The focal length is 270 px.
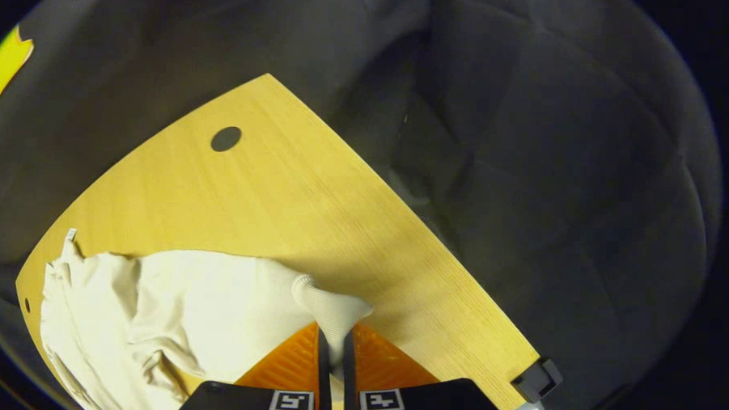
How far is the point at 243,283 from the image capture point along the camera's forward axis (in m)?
0.254

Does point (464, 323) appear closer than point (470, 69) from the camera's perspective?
Yes

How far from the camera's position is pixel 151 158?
0.352 metres

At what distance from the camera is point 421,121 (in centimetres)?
65.9

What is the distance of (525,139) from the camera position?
435 millimetres

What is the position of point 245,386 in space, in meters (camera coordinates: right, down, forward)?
(-0.039, 0.073, 0.062)

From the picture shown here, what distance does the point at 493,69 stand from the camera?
0.386m

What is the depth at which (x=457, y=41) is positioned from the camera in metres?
0.399

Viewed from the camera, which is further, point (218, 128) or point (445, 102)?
point (445, 102)

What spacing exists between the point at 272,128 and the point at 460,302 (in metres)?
0.380

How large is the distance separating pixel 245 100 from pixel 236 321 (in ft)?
1.393

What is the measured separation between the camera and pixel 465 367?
0.700 feet

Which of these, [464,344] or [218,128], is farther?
[218,128]

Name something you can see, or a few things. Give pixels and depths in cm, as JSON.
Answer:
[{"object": "garment", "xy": [156, 316], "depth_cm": 21.6}, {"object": "table", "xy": [302, 204], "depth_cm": 30.9}]

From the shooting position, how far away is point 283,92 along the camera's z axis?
0.425m

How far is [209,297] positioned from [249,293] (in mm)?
54

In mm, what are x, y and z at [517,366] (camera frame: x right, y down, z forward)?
(188, 213, 207)

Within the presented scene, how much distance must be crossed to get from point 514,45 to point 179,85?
1.997ft
